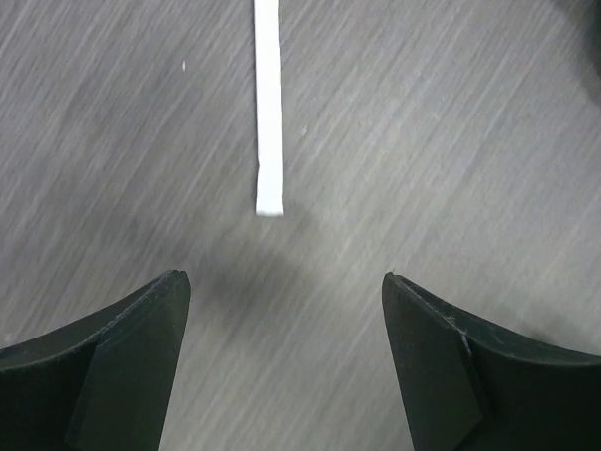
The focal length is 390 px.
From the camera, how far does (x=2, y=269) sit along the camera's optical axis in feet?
0.582

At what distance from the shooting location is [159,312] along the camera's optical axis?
0.373ft

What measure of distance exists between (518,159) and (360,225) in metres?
0.101

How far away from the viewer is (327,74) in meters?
0.196

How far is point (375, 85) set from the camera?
20.2 cm

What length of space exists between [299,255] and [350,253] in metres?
0.028

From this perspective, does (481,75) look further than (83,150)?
Yes

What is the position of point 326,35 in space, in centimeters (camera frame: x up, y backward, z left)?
(9.4, -19.3, -1.3)

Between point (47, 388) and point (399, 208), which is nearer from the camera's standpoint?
point (47, 388)

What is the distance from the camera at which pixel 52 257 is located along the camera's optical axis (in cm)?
18.1

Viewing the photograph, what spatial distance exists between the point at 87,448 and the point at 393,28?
21.0 cm

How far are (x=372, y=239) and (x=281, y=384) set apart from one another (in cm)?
9.4

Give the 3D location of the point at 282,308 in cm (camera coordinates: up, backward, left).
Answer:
(-4.4, -20.7, 1.0)

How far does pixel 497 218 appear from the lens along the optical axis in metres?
0.226

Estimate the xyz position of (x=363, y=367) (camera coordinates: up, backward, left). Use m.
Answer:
(-0.081, -0.221, -0.036)

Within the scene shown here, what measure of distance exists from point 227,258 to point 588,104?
22.3 cm

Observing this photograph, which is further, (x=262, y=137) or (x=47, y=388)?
(x=262, y=137)

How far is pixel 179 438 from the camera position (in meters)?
0.205

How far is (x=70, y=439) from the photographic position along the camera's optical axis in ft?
0.221

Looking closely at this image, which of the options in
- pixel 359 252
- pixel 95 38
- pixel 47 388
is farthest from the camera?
pixel 359 252

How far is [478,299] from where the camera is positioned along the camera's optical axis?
0.757ft

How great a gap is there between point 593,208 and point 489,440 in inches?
8.86

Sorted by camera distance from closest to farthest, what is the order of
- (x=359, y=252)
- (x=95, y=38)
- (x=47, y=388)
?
1. (x=47, y=388)
2. (x=95, y=38)
3. (x=359, y=252)
